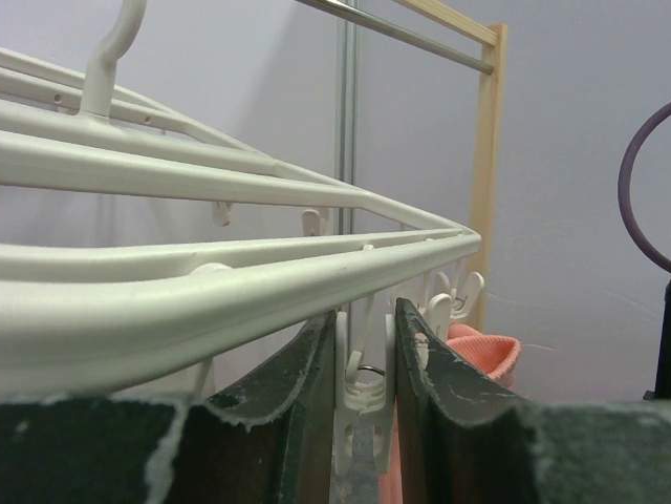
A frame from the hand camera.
Of the two, pixel (561, 359) and pixel (199, 104), the farther is pixel (561, 359).
Of pixel (52, 46) and pixel (330, 121), the one in front from the camera's view is pixel (52, 46).
Between pixel (199, 104) and pixel (670, 298), the distance is 50.6 centimetres.
The distance from the camera to pixel (159, 454) is 3.2 centimetres.
